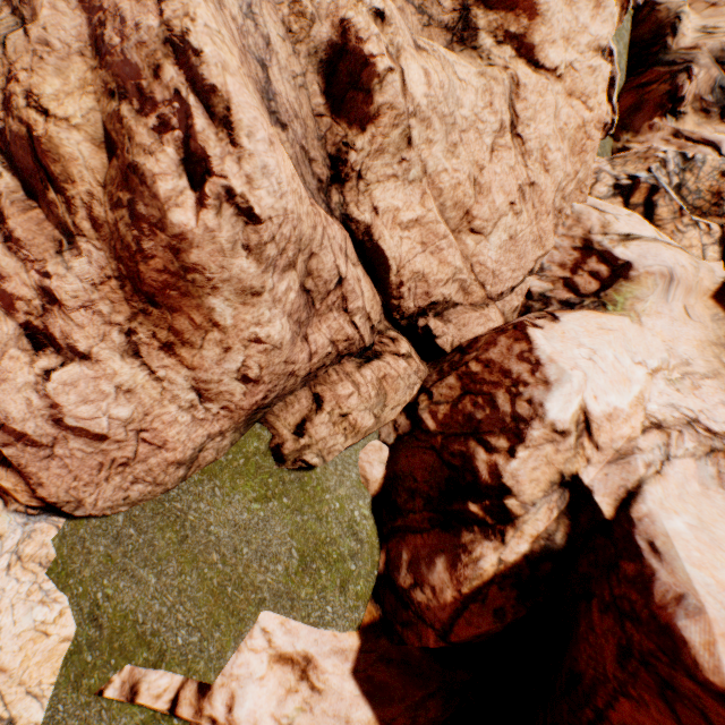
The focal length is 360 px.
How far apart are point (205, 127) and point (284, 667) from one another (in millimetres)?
7297

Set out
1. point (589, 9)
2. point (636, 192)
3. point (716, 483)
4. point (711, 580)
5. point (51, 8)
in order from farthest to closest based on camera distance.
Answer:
point (636, 192) > point (589, 9) > point (716, 483) > point (51, 8) > point (711, 580)

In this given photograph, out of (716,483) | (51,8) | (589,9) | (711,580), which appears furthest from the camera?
(589,9)

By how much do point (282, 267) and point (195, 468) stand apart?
3.64 metres

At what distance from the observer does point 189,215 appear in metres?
3.98

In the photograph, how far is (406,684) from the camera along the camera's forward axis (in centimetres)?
561

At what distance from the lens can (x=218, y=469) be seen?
6.05 meters

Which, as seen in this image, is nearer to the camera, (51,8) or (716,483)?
(51,8)

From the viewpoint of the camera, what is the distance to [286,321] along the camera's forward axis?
5.14 m

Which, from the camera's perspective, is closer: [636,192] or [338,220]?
[338,220]

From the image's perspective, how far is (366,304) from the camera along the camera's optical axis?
625 centimetres

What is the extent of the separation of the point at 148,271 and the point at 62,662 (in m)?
6.34

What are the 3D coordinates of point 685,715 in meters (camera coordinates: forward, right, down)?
(3.27, 2.92, 3.18)

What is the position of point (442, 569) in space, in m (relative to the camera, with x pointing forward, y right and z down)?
(5.43, 1.20, 3.10)

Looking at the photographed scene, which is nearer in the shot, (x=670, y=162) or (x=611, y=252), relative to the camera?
(x=611, y=252)

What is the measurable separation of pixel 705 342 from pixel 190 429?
9734 mm

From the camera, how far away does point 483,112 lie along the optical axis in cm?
622

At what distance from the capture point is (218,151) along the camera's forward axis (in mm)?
3883

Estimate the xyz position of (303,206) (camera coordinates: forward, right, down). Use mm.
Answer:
(4637, -761, -1992)

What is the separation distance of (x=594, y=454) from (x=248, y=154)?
609cm

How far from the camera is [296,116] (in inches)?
197

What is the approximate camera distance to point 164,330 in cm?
480

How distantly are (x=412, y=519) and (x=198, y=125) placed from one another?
6075 mm
